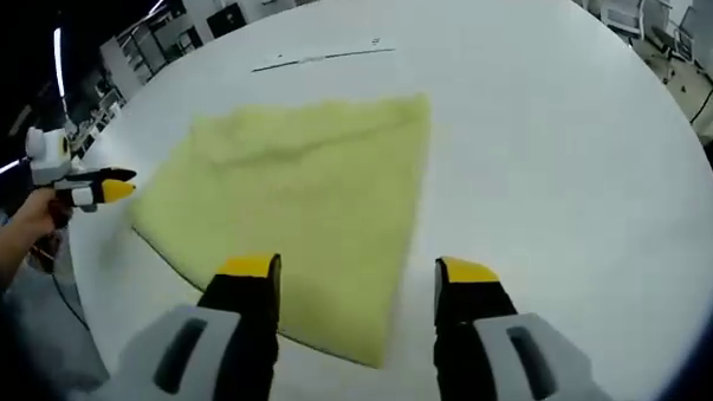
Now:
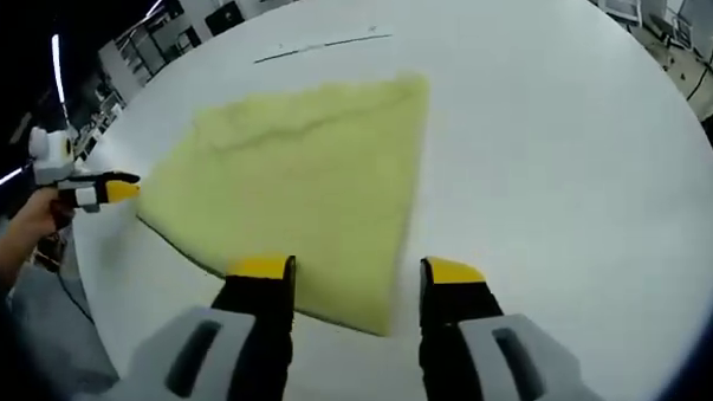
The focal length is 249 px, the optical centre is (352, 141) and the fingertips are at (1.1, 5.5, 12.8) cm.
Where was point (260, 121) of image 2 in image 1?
[258, 136]
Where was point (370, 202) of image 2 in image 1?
[370, 229]
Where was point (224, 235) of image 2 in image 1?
[219, 256]
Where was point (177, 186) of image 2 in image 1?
[173, 197]
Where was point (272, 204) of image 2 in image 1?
[269, 225]
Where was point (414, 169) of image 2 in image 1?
[415, 196]
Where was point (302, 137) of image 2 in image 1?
[300, 158]
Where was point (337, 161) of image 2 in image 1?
[336, 185]
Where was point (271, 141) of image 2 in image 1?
[269, 159]
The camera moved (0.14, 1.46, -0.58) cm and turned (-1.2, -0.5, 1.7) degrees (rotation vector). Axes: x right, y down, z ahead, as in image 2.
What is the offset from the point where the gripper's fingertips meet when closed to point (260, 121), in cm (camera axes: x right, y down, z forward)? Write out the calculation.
Match in image 1: (258, 136)
Lens distortion: too large to triangulate
Estimated depth ≈ 27.7 cm
Right of the camera ≈ -10.7 cm
Down from the camera ≈ -2.4 cm
Offset = (right, down, depth) - fingertips = (-10.7, -2.4, 27.7) - (1.1, 5.5, 12.8) = (-11.8, -7.9, 14.9) cm
Between the fingers? no
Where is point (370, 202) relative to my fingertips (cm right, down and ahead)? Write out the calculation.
Match in image 1: (370, 229)
Lens distortion: too large to triangulate
Estimated depth ≈ 15.8 cm
Right of the camera = (x - centre x) · depth / focal length = (370 - 352) · 15.8 / 249 = 1.1 cm
Down from the camera = (y - centre y) · depth / focal length = (202 - 141) · 15.8 / 249 = 3.9 cm
Offset = (right, down, depth) - fingertips = (1.1, 3.9, 15.8) - (1.1, 5.5, 12.8) = (0.0, -1.6, 3.0) cm
Between the fingers? no
